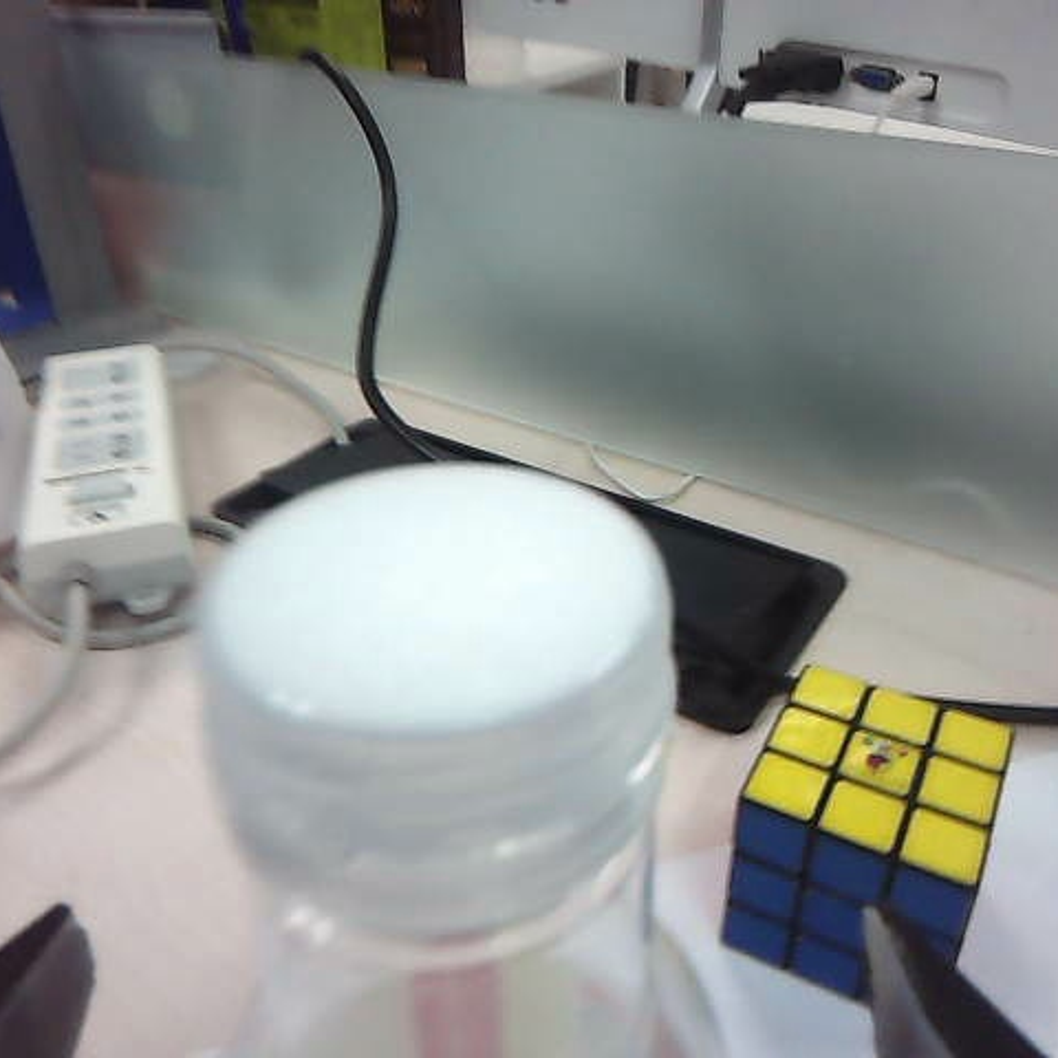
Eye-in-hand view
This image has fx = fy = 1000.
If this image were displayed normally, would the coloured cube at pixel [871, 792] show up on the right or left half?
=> right
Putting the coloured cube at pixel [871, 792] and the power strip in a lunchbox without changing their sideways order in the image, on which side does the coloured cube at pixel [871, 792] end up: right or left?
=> right
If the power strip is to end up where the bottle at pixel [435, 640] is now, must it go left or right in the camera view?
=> right
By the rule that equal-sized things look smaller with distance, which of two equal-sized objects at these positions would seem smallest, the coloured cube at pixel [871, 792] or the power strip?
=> the power strip
